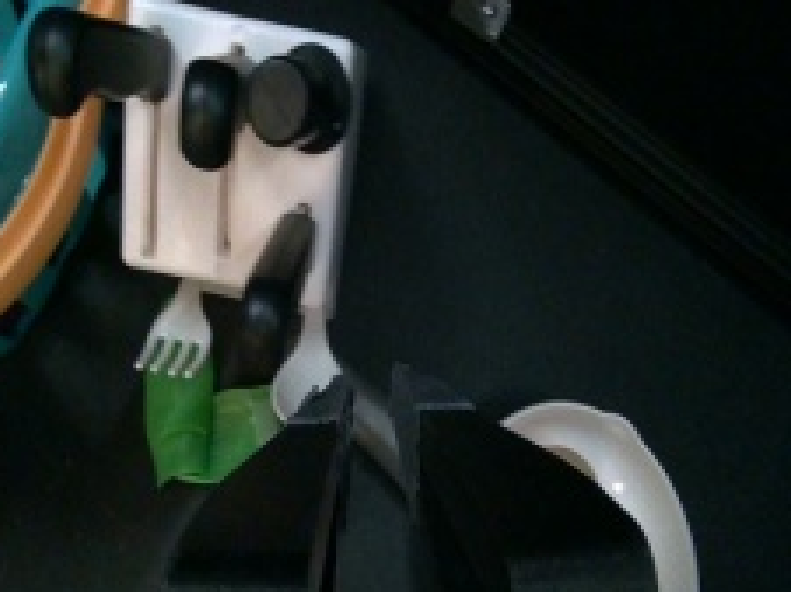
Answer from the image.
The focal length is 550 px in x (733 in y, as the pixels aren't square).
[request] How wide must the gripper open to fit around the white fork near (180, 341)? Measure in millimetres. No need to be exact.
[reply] 30mm.
